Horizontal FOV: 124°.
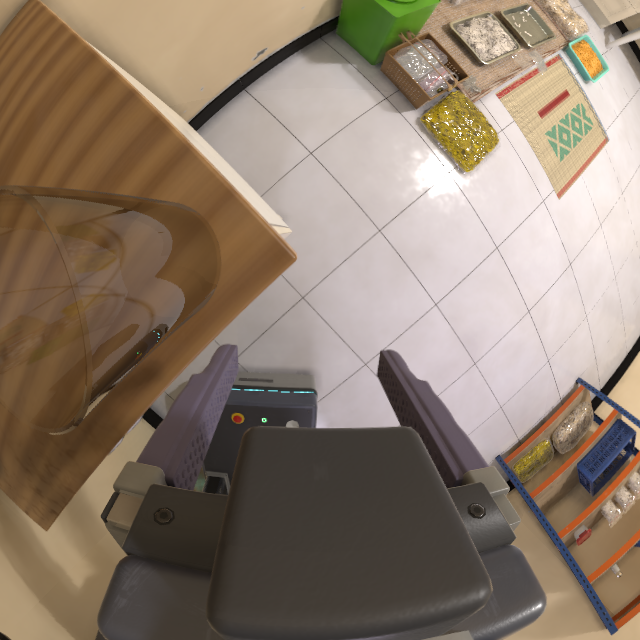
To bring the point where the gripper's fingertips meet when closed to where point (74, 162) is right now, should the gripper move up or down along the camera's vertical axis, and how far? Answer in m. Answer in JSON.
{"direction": "up", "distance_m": 0.173}

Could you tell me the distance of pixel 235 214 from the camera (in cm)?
21.4

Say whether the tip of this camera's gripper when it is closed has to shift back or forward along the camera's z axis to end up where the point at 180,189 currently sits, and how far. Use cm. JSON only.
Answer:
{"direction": "forward", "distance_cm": 3.7}

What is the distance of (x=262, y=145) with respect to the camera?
0.967 metres

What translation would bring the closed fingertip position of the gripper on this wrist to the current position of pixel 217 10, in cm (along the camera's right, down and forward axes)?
(-25.2, -80.3, 24.5)

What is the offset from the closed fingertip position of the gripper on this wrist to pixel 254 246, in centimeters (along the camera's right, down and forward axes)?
(-4.5, -8.1, 5.6)

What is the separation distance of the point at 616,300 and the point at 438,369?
149.0 cm

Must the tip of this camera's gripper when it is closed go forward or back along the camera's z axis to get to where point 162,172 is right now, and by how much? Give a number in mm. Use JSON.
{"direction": "forward", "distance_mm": 31}

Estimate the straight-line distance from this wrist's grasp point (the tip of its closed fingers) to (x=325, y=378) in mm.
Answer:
1128

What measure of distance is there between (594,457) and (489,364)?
936mm

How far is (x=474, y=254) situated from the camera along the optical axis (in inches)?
44.84

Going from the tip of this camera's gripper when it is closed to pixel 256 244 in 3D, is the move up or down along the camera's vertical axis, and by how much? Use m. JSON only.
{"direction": "up", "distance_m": 0.083}

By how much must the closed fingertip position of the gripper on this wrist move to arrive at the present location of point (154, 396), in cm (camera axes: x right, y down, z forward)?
(-16.0, 5.4, 9.1)

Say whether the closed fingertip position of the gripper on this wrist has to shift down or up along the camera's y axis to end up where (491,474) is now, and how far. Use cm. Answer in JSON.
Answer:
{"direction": "down", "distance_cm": 2.3}

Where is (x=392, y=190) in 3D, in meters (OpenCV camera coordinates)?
(0.281, -0.503, 1.047)

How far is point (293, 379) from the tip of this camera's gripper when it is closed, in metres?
1.032

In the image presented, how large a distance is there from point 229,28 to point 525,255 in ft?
4.866

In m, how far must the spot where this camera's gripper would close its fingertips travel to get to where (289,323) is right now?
1.025

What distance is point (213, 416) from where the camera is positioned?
11.2cm

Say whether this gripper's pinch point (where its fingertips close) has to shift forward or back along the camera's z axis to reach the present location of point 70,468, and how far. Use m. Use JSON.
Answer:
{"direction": "forward", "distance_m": 0.125}
